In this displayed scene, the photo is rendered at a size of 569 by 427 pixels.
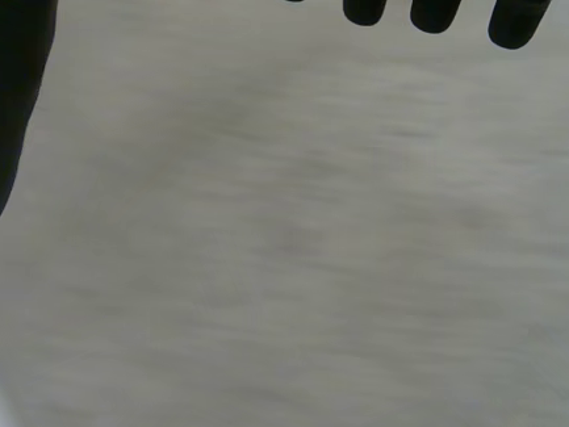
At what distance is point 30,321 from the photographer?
1.963ft

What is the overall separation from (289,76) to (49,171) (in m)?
0.323

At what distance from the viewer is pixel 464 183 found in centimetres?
58.1

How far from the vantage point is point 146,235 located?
607mm

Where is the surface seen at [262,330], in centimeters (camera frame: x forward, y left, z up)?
(56.7, 2.5, -12.8)

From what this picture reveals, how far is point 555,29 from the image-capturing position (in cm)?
61.2

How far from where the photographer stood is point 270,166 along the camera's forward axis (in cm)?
61.1

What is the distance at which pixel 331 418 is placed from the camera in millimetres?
539

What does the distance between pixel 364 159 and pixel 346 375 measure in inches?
9.43

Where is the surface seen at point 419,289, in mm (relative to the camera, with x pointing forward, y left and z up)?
(560, -145, -82)

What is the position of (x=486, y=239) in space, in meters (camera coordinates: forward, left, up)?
(0.565, -0.218, -0.028)

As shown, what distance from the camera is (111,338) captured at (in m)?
0.583

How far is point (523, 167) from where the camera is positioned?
1.899ft

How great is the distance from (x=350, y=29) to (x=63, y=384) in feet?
1.769

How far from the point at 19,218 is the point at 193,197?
22.3 centimetres

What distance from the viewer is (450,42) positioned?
62.3cm

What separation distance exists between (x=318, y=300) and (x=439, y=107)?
10.40 inches
